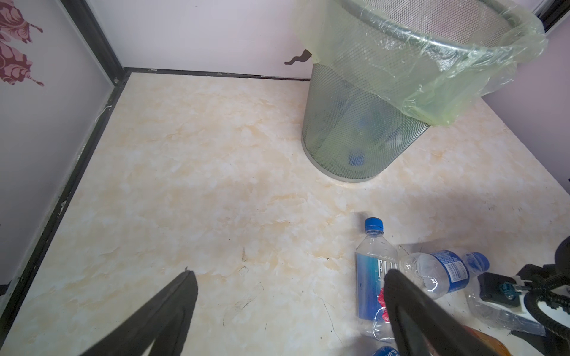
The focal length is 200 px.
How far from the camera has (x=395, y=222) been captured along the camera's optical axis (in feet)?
1.311

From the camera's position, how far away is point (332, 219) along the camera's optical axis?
38.4 cm

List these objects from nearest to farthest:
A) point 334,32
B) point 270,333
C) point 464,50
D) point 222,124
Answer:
1. point 464,50
2. point 334,32
3. point 270,333
4. point 222,124

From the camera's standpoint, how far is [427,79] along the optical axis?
8.08 inches

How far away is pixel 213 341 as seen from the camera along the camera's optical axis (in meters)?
0.270

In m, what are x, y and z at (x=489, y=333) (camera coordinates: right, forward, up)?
(0.322, 0.320, -0.247)

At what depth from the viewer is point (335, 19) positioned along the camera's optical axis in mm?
230

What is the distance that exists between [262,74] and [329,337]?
0.615m

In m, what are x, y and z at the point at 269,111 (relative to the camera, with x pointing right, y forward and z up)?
(-0.048, 0.514, 0.139)

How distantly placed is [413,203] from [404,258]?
0.399 ft

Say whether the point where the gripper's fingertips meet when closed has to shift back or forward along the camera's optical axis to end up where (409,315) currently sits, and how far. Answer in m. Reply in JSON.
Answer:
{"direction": "back", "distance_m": 0.017}

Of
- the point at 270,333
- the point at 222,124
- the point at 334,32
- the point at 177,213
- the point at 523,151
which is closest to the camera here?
the point at 334,32

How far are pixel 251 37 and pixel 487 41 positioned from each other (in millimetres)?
484

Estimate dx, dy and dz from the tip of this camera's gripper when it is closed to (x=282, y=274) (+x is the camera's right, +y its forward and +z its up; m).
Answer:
(-0.008, 0.229, -0.109)

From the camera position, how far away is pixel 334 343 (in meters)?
0.286

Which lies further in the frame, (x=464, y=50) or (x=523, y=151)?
(x=523, y=151)

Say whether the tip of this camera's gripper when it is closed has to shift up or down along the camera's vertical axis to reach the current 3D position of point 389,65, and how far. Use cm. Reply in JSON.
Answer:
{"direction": "up", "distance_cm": 15.4}

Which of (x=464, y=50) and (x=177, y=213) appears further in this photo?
(x=177, y=213)

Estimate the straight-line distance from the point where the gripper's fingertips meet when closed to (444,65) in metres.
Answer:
0.229

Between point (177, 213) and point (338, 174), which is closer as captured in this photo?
point (177, 213)

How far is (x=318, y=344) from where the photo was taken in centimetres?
28.3

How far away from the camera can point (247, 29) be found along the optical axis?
1.699 feet

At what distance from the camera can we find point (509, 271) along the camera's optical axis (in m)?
0.378

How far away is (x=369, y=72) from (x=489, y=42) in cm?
20.5

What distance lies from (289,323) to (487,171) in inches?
23.18

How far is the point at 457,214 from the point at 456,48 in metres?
0.377

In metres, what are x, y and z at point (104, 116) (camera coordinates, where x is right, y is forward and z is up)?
(-0.435, 0.470, 0.117)
